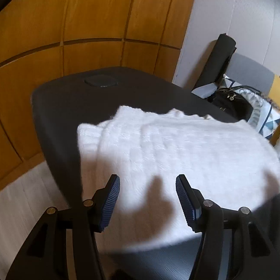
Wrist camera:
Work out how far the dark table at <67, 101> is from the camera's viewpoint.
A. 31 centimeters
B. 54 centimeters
A. 31 centimeters

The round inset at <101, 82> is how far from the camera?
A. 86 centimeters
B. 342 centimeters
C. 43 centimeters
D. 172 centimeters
C. 43 centimeters

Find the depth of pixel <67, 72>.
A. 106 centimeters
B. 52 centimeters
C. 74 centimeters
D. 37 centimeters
B. 52 centimeters

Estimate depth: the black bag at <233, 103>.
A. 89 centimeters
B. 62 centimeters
B. 62 centimeters

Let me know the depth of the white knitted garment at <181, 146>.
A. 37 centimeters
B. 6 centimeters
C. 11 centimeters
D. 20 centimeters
D. 20 centimeters

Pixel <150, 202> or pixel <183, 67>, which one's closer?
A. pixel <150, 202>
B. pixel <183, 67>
A. pixel <150, 202>

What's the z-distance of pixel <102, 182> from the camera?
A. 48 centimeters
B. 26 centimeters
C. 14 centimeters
C. 14 centimeters

